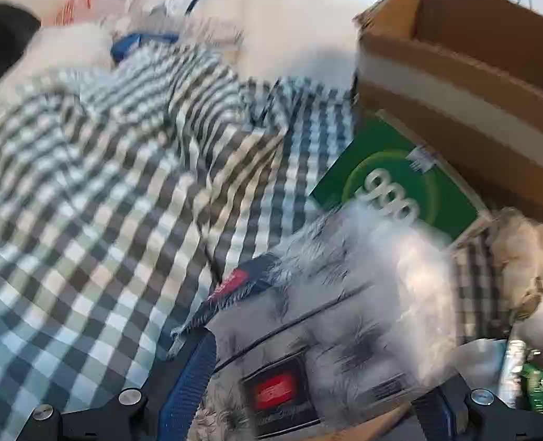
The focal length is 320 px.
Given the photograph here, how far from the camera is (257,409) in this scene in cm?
9.6

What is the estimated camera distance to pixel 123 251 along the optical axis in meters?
0.159

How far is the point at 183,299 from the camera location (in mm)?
166

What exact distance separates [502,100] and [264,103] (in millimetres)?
248

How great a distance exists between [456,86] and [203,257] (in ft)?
0.688

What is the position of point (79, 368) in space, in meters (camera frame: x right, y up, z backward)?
(-0.077, -0.055, -0.101)

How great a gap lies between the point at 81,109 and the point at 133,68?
152 millimetres

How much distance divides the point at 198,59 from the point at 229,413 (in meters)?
0.361

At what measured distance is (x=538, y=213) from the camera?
223 mm

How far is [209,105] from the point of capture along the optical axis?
0.929ft

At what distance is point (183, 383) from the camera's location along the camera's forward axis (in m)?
0.079

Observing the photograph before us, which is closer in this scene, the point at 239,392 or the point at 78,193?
the point at 239,392

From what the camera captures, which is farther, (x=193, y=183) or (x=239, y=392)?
(x=193, y=183)

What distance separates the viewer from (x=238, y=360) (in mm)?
105

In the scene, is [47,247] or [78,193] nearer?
[47,247]

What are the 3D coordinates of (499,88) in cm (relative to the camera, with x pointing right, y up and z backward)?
(15.3, 9.7, -16.9)

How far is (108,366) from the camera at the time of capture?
109 mm

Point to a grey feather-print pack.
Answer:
(337, 326)
